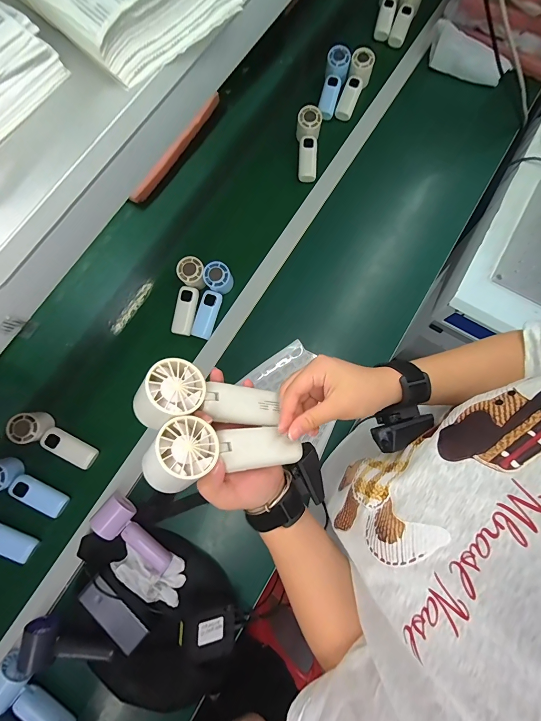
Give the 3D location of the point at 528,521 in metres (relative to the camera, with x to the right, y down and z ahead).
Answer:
(0.174, 0.109, 0.217)

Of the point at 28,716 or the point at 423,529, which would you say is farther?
the point at 28,716

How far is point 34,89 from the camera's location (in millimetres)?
222

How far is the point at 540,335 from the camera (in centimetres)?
33.4

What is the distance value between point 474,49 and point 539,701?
1089mm

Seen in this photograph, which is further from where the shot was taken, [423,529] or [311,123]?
[311,123]

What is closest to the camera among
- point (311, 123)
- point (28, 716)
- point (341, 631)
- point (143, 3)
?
point (143, 3)

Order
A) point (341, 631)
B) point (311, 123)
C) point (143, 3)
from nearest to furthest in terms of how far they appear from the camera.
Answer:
point (143, 3) → point (341, 631) → point (311, 123)

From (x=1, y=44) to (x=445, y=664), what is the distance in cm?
46.8

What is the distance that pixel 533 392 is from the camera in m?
0.260

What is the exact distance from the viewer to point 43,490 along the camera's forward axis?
0.577m

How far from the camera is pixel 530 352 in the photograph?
33.9 centimetres

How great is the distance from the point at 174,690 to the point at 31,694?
22.1cm

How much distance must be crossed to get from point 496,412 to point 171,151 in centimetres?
78.7

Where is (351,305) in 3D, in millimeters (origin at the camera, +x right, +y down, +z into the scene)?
(191, -129, 752)

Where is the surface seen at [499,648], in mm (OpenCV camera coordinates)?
(130, 163, 182)

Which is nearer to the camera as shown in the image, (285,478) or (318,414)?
(318,414)

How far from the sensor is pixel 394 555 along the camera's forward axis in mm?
257

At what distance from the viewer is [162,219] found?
2.488 ft

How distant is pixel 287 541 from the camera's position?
0.338m

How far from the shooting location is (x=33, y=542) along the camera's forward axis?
0.563 metres

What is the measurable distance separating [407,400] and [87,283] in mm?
646

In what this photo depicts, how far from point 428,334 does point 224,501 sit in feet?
3.007
